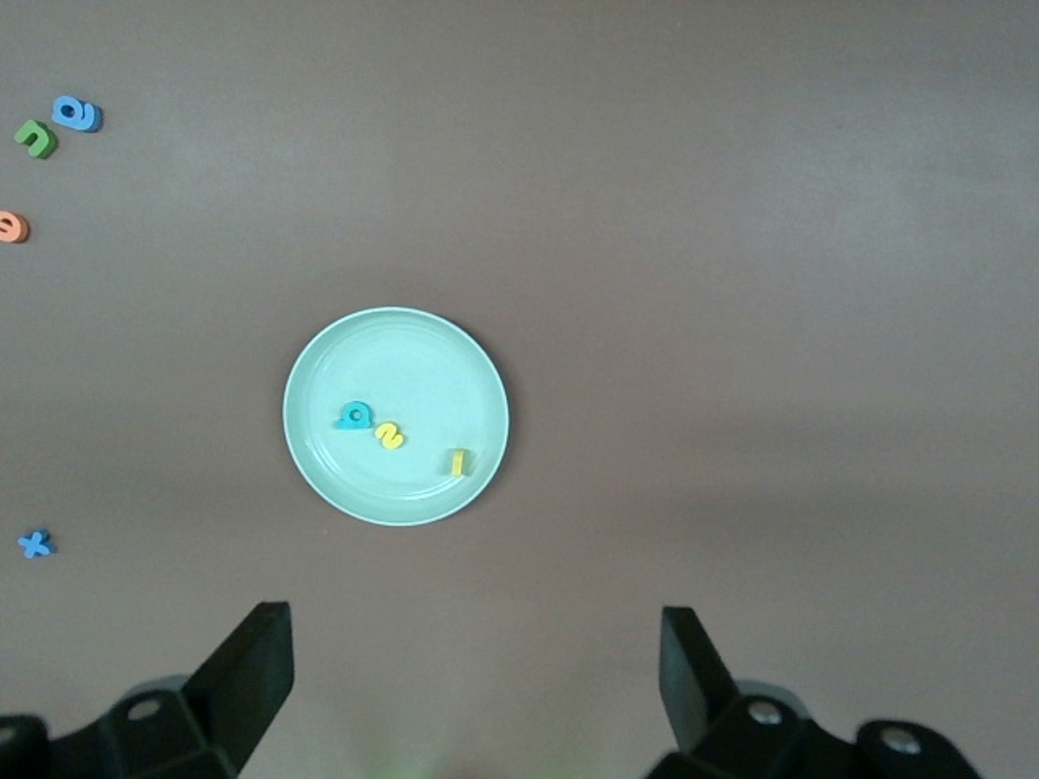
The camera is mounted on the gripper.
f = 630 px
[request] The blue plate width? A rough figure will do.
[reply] 0.20 meters.
